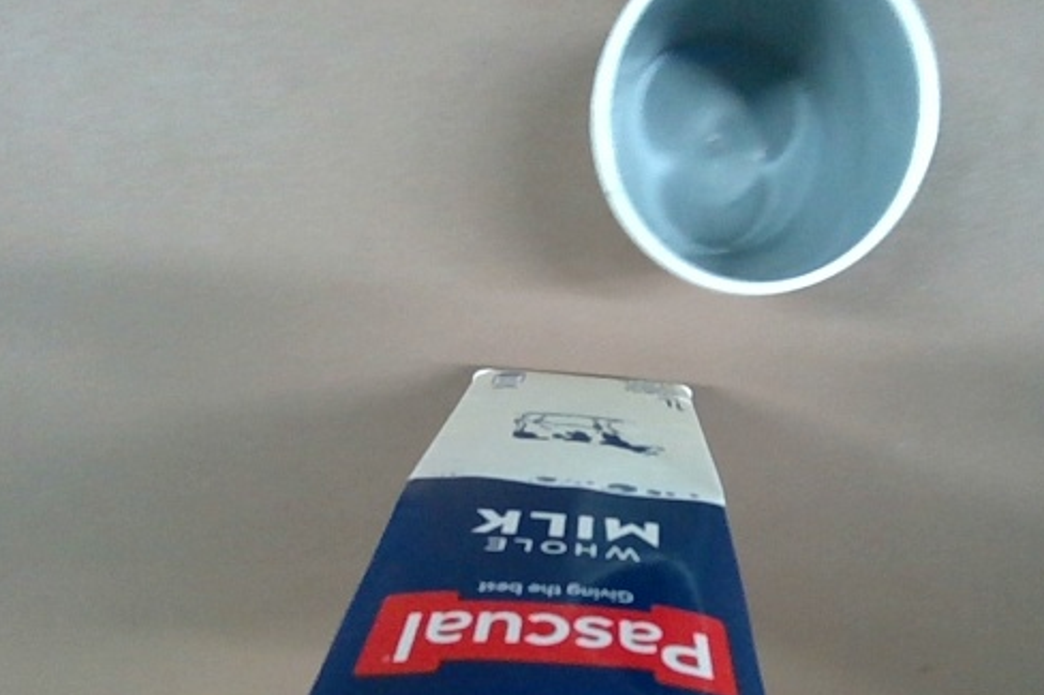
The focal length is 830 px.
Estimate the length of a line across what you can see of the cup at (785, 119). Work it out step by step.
Real span ≈ 8.3 cm
Endpoints: (591, 119), (938, 119)
Span in pixels = 938 - 591 = 347 px
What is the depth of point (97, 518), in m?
0.33
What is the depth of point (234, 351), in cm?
30.8
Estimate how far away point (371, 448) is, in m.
0.32
